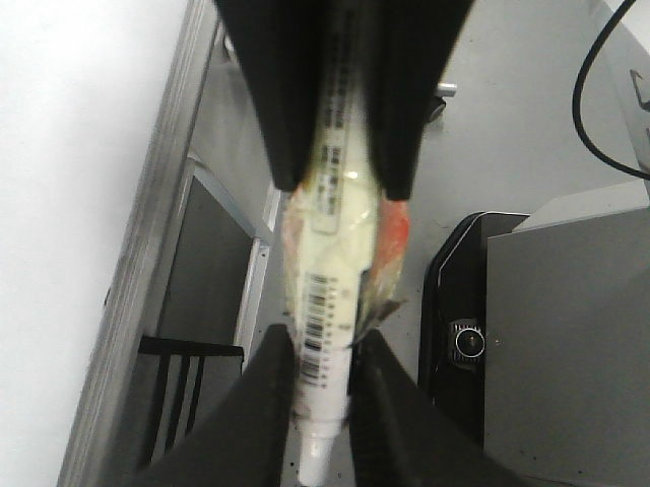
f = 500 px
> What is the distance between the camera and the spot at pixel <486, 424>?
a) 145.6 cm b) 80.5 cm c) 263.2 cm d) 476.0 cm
b)
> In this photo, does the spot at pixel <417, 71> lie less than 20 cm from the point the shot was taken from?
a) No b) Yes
b)
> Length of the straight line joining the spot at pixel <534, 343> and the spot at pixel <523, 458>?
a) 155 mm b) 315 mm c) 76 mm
a)
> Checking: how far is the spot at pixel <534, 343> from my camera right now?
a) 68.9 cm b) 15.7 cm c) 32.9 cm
a)
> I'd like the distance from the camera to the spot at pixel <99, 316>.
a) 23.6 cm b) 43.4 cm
a)
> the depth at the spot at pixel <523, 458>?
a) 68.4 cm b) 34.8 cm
a)
